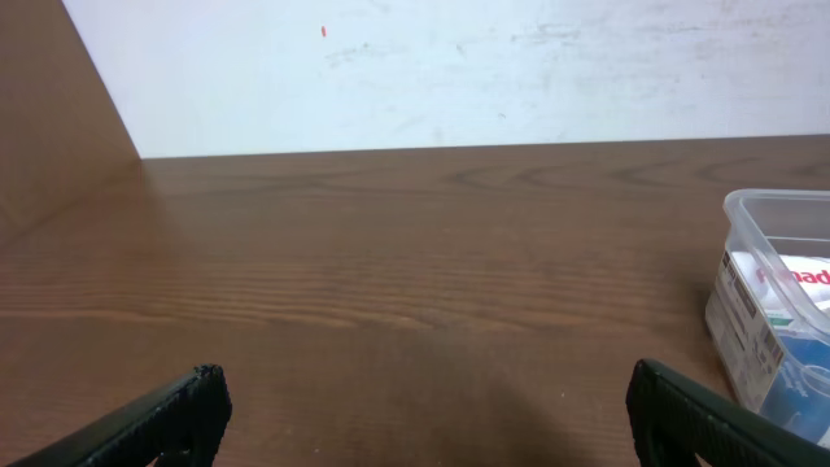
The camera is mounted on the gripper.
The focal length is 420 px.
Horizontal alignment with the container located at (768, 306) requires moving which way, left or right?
right

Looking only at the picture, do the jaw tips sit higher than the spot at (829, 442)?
yes

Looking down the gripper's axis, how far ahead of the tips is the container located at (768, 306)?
~113 mm

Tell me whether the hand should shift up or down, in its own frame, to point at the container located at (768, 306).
down

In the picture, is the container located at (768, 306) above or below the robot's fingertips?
above

